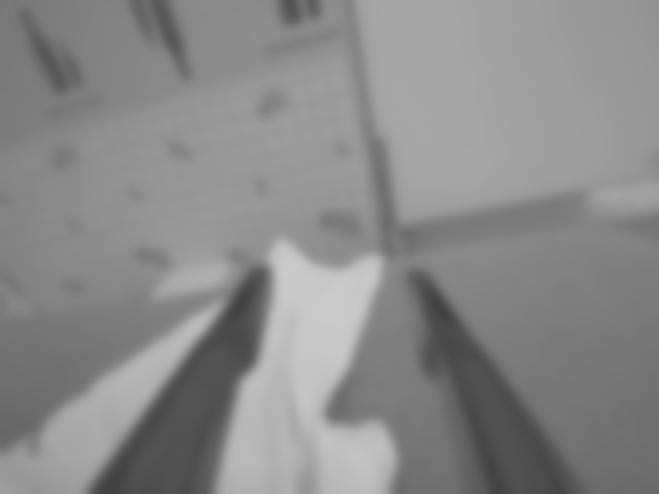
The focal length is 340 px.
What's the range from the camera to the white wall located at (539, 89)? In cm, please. 93.2 centimeters
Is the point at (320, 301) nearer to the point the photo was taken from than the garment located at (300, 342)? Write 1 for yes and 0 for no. 0
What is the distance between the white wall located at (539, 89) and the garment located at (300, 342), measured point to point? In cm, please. 102.3 centimeters
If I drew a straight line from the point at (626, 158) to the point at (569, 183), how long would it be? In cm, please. 17.5 centimeters
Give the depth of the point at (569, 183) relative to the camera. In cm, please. 106.1 centimeters
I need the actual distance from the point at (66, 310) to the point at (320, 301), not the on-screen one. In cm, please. 123.3 centimeters
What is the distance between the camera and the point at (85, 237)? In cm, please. 101.0 centimeters
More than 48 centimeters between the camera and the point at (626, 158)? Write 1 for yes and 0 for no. 1
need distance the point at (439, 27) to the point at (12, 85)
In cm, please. 109.9 centimeters
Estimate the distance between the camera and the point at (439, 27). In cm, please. 86.8 centimeters
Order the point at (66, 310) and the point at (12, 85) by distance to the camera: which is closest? The point at (12, 85)
